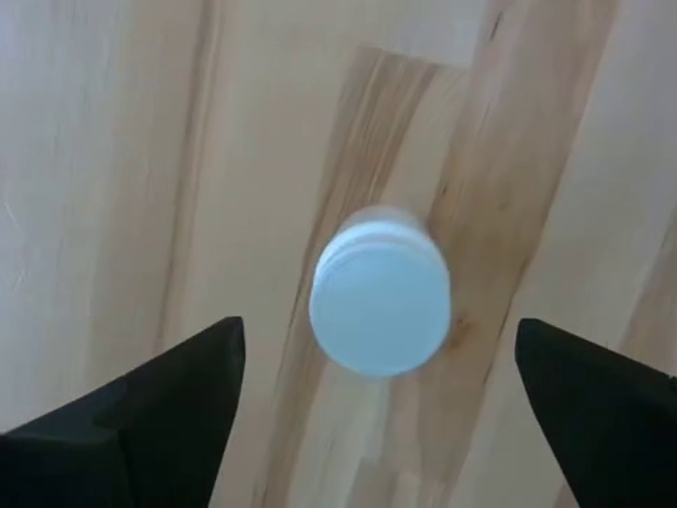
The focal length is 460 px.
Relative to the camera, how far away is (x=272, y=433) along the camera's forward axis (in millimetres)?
209

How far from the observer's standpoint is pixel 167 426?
6.9cm

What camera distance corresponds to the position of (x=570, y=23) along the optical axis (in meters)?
0.158

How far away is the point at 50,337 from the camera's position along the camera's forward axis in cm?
20.9

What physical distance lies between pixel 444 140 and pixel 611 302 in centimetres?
9.3

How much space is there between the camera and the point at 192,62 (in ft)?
0.573

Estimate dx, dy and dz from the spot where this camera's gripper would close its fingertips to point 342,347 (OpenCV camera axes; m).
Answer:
(-0.010, 0.004, 0.010)

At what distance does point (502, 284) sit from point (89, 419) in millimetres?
157

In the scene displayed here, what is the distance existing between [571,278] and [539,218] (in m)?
0.028

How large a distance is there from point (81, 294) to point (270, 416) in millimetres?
101

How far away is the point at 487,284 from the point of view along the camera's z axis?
183 mm

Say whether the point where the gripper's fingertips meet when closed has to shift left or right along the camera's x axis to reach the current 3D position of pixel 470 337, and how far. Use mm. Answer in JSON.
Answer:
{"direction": "right", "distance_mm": 44}

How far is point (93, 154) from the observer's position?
187 millimetres

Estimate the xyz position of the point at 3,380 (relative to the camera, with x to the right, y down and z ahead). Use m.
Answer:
(-0.161, 0.061, 0.217)

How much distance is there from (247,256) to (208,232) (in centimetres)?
1.9

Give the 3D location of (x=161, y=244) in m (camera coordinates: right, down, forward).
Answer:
(-0.075, -0.004, 0.193)

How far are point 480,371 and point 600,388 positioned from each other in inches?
4.69

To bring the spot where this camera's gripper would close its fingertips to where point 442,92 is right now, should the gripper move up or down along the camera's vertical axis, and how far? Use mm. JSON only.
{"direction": "up", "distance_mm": 80}

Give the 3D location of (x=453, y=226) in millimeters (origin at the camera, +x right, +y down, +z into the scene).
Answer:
(45, -11, 179)

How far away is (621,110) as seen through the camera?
0.163 meters

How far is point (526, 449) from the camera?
0.198 m

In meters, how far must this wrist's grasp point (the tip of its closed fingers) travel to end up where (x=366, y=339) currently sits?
0.010
